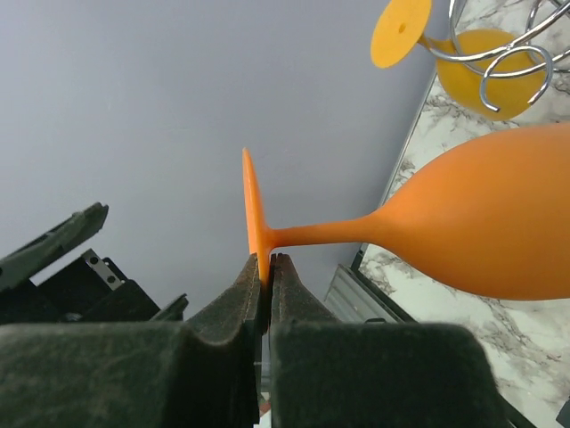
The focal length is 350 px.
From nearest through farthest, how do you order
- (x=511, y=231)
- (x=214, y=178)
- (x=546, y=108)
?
(x=511, y=231) < (x=546, y=108) < (x=214, y=178)

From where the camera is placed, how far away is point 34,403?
3.0cm

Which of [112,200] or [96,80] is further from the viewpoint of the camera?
[112,200]

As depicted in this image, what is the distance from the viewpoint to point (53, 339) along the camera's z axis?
3.3 centimetres

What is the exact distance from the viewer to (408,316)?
57.5 centimetres

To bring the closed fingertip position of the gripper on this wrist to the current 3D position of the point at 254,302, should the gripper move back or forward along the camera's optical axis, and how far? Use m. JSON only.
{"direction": "back", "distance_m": 0.053}

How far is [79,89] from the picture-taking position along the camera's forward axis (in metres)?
0.503

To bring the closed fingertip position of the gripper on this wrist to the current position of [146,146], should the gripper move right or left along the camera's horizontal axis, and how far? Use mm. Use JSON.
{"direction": "left", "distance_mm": 222}

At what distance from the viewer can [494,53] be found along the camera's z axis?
0.247 metres

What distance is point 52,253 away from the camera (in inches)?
8.43

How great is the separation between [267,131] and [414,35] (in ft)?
1.165

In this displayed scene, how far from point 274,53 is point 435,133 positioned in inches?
12.12

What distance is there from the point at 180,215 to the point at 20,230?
24.1cm

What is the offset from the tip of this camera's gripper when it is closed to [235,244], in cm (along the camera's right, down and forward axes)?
(-9.5, 3.5, 52.6)

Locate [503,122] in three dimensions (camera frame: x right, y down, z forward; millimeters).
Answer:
(308, -134, 493)

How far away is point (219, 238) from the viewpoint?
660mm

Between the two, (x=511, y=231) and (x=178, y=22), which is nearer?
(x=511, y=231)

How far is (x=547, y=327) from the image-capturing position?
0.390 m

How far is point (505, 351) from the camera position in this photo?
1.393ft

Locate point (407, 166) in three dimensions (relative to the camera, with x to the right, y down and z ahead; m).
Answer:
(0.224, -0.094, 0.653)

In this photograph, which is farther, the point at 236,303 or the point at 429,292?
the point at 429,292

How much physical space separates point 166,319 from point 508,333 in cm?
41.6

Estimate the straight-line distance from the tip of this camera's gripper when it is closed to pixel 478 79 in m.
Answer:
0.307

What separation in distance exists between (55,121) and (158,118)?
143mm

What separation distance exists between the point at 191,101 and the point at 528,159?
520 millimetres

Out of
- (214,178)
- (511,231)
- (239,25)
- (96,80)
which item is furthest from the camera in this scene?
(214,178)

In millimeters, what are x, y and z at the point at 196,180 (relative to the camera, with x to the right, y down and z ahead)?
(-159, -63, 608)
